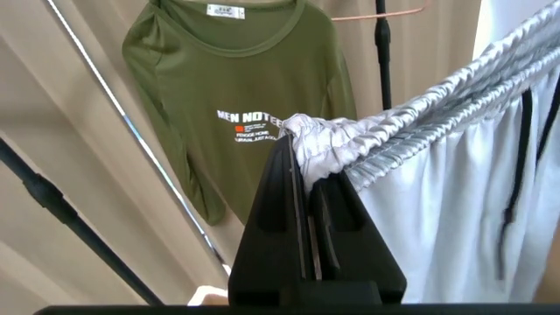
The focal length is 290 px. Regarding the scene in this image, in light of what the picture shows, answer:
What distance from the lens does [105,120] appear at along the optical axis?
24.38 inches

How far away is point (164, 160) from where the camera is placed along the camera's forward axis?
715 mm

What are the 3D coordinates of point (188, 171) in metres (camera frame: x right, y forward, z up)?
(-0.203, 0.648, -0.033)

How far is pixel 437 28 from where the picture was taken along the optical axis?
98.2 cm

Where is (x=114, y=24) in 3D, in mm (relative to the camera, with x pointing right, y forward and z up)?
(-324, 561, 263)

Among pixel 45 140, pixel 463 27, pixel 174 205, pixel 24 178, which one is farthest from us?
pixel 463 27

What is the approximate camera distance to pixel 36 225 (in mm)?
647

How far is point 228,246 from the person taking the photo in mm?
950

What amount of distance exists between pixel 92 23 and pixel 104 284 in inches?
26.83

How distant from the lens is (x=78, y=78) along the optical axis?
0.563m

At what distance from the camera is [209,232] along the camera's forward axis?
884 mm

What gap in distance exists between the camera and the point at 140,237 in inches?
31.29

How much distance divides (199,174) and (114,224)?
28.6 cm

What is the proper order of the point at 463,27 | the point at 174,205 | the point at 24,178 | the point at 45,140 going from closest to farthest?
the point at 24,178
the point at 45,140
the point at 174,205
the point at 463,27

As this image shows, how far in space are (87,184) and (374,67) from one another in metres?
0.880

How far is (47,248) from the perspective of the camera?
0.688m

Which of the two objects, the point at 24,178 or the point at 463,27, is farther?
the point at 463,27

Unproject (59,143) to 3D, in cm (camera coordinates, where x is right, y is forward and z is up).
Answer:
(-47.0, 60.7, 2.9)

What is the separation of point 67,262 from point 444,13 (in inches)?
53.85

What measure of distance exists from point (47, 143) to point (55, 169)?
0.196ft

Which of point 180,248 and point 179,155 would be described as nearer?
point 179,155

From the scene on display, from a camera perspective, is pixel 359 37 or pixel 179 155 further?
pixel 359 37

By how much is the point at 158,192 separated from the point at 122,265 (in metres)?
0.224
